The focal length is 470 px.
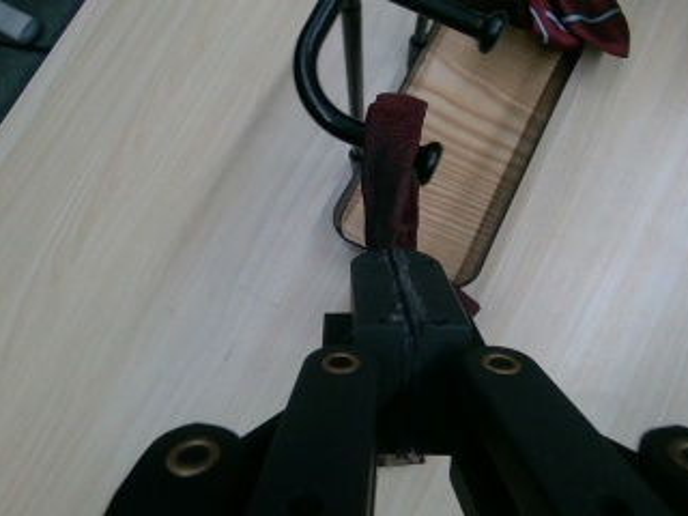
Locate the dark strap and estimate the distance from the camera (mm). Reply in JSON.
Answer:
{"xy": [390, 181], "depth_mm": 130}

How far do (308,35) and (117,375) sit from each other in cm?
27.6

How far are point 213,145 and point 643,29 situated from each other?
0.33m

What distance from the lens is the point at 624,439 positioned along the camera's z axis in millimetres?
285

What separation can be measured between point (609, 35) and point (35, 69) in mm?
1336

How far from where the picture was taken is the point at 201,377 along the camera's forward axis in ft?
1.04

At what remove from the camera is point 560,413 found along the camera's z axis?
62 millimetres

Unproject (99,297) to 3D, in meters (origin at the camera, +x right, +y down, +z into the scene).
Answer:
(-0.175, 0.028, 0.333)

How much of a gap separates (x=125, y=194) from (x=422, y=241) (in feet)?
0.72

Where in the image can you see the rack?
[325,89]

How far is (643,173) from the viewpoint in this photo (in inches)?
12.39

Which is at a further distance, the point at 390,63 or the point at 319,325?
the point at 390,63

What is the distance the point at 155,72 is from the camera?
365mm

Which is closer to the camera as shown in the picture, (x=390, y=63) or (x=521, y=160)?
(x=521, y=160)

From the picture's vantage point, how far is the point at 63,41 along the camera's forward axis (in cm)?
37.9

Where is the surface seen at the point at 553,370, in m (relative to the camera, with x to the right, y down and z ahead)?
(0.135, 0.072, 0.297)

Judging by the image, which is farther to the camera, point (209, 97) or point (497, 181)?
point (209, 97)

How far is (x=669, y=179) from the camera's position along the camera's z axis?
0.31m

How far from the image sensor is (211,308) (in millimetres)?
324
